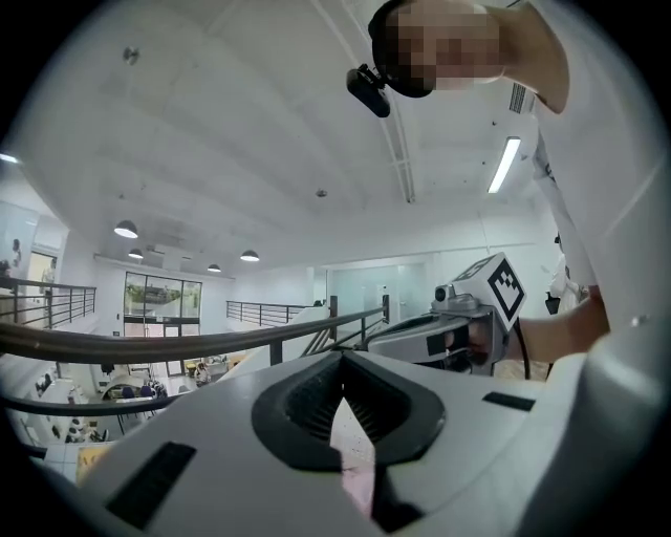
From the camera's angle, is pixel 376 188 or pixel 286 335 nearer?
pixel 286 335

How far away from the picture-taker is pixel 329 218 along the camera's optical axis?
341.7 cm

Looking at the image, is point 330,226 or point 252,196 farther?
point 330,226

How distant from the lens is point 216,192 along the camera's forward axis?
2.376 metres

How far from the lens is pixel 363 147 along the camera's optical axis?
6.262 ft

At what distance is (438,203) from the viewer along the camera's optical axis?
2.556 m

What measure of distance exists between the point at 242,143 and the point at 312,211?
182.4 cm

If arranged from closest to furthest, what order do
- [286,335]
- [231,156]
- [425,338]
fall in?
[425,338] → [286,335] → [231,156]

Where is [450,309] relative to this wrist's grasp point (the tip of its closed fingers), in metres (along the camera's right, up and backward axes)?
(0.133, 0.000, -0.057)

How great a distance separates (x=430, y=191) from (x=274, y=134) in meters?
2.701

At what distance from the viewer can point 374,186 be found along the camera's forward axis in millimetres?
2600

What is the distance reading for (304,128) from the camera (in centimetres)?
162.6

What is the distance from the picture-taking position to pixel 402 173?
2.240m

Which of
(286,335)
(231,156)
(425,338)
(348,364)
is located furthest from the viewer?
(231,156)

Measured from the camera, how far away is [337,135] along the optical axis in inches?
69.04

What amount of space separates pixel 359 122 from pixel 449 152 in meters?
1.365

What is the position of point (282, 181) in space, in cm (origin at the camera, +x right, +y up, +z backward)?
(-92.0, 145.9, -243.3)

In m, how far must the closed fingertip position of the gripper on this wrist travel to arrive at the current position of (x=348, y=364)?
0.019

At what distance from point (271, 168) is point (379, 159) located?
1.684 metres

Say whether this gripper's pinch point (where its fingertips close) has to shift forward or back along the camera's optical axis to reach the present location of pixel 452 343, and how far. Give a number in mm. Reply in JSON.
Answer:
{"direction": "forward", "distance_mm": 32}

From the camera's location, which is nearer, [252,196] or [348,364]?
[348,364]

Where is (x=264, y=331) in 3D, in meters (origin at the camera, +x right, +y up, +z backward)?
(-0.351, -0.320, -0.703)

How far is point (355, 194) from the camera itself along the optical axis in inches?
109.97

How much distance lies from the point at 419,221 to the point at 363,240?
3.694 ft

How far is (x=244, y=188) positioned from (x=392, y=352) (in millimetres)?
3213

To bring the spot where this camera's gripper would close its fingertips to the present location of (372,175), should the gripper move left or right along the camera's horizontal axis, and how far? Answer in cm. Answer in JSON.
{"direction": "right", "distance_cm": 59.9}

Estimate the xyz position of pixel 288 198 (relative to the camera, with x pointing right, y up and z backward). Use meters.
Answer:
(-0.907, 1.308, -2.810)
